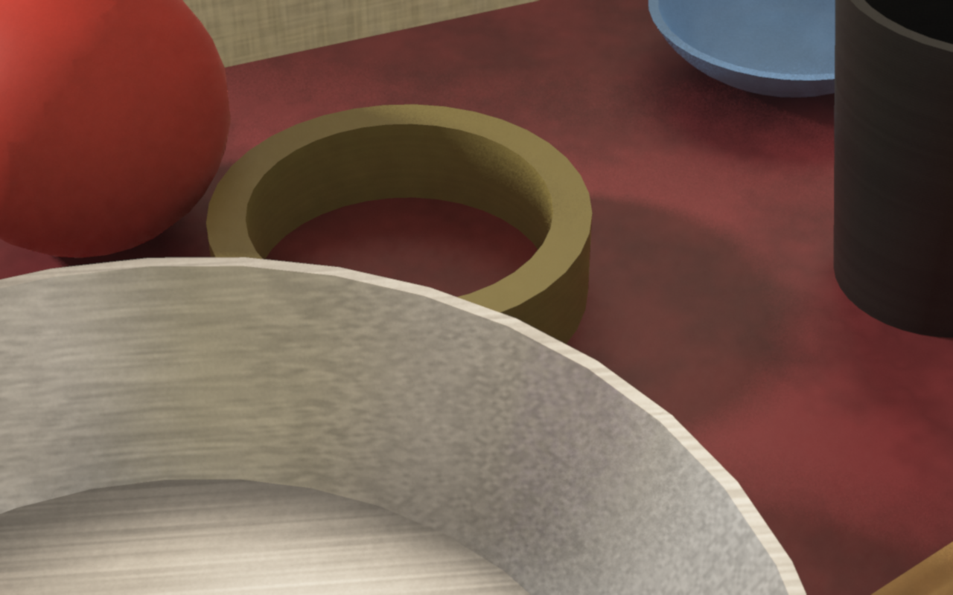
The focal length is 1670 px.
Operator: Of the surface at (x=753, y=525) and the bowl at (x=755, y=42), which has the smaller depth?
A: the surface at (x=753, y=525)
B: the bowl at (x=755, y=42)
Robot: A: the surface at (x=753, y=525)
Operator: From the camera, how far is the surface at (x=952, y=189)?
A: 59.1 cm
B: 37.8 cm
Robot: B: 37.8 cm
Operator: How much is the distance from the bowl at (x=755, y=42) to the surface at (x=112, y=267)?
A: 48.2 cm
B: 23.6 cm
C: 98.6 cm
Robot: B: 23.6 cm
